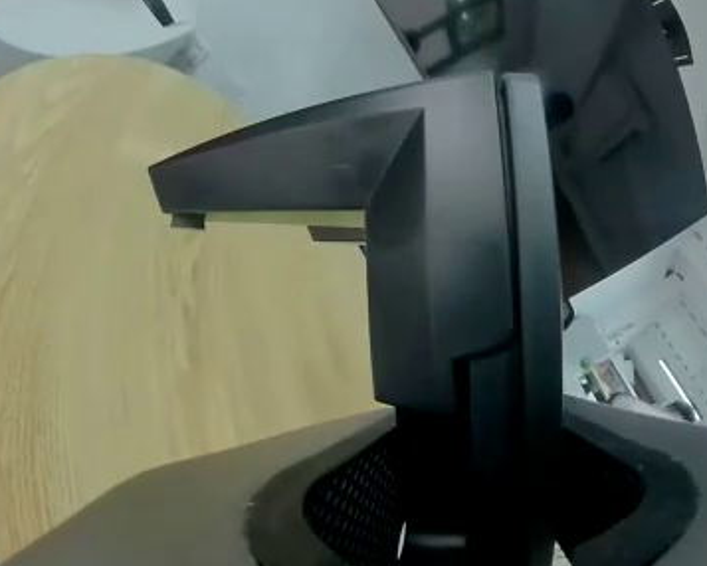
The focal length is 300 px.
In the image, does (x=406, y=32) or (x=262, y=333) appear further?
(x=406, y=32)

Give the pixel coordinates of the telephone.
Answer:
[458, 262]

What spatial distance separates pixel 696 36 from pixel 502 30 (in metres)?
1.368

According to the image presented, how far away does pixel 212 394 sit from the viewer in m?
0.229

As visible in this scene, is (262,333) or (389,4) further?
(389,4)

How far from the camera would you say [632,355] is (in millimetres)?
2925

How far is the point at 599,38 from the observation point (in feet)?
1.324

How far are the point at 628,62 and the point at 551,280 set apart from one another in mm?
890

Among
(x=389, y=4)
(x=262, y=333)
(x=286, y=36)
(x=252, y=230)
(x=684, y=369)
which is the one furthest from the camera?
(x=684, y=369)

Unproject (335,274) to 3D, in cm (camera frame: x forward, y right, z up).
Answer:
(45.7, -2.7, 1.3)

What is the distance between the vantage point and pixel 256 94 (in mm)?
959

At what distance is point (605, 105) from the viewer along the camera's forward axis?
1.582 ft

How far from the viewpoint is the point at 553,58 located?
472mm

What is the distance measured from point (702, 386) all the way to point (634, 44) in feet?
14.142

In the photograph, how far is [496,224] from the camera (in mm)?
63

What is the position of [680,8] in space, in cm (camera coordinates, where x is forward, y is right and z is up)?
(43.0, 132.8, 120.6)

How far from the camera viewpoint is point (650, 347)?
2693 mm

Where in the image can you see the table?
[74,262]

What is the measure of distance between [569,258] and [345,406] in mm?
766
